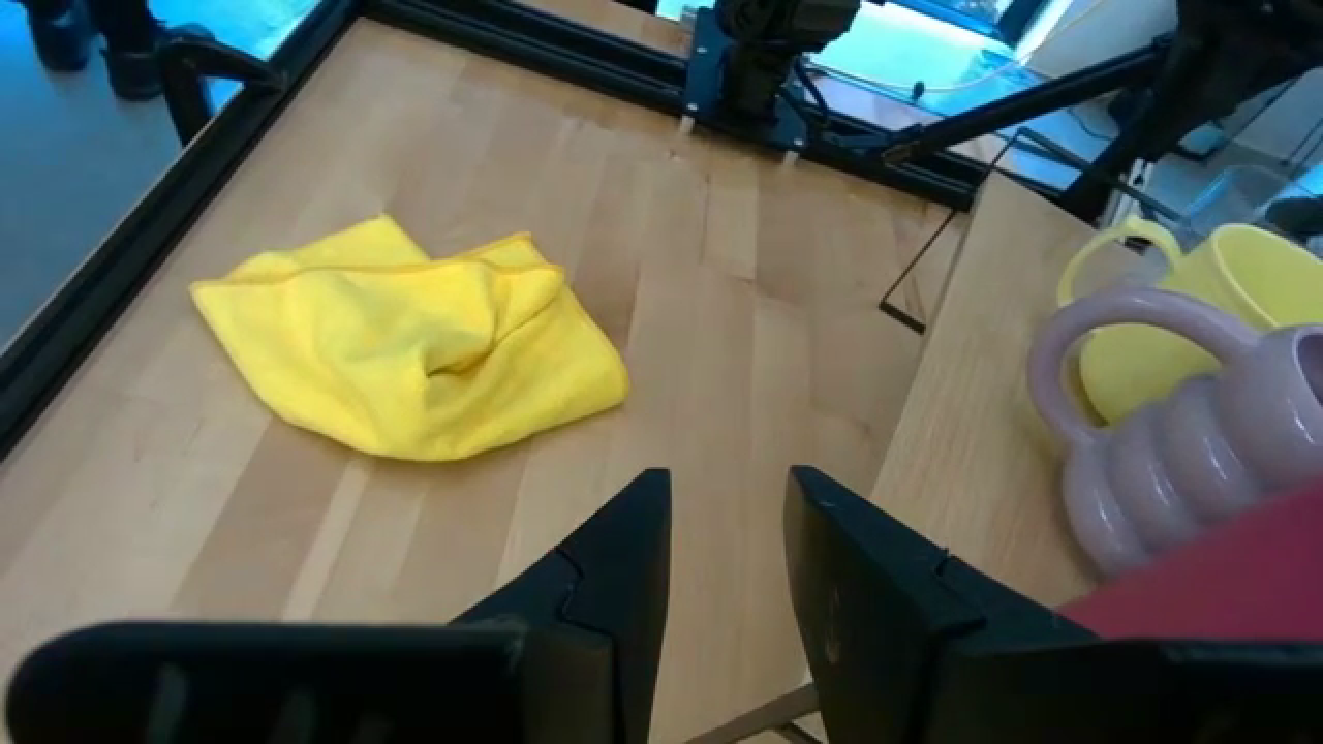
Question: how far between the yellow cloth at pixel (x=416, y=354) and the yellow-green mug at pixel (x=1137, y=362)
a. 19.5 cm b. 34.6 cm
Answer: b. 34.6 cm

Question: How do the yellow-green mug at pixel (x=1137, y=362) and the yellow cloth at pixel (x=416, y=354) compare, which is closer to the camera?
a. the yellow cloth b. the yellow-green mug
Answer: b. the yellow-green mug

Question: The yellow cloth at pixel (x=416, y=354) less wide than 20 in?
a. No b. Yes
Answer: b. Yes

